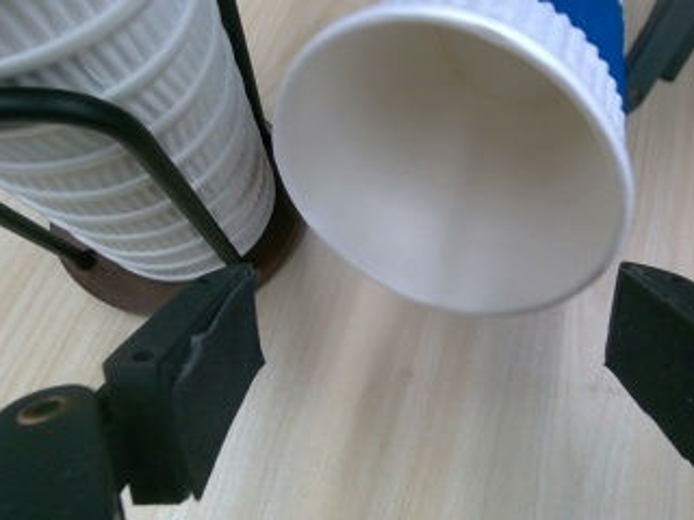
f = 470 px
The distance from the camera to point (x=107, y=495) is 4.8 cm.
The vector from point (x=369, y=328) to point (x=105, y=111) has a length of 13.8 cm.
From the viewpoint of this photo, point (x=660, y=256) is 21.8 cm away.
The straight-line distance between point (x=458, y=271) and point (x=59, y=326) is 17.6 cm.
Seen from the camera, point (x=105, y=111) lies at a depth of 9.8 cm.
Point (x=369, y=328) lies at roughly 20.8 cm from the camera.
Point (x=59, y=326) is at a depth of 20.9 cm.
